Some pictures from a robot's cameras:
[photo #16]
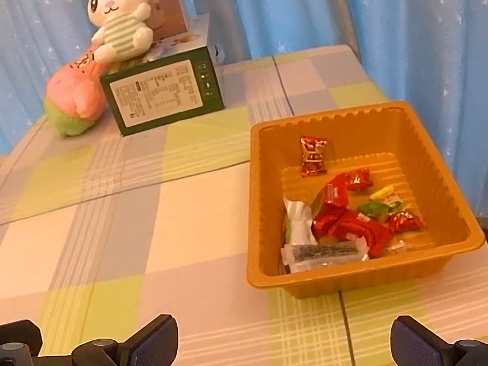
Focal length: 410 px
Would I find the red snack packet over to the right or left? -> right
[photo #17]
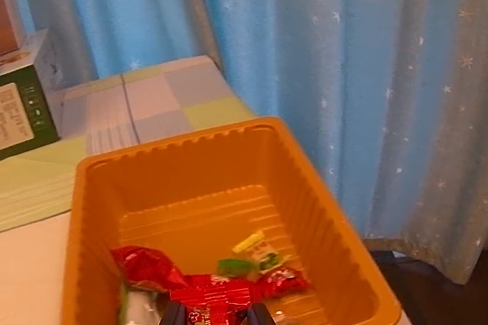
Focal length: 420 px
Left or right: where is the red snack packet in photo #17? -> left
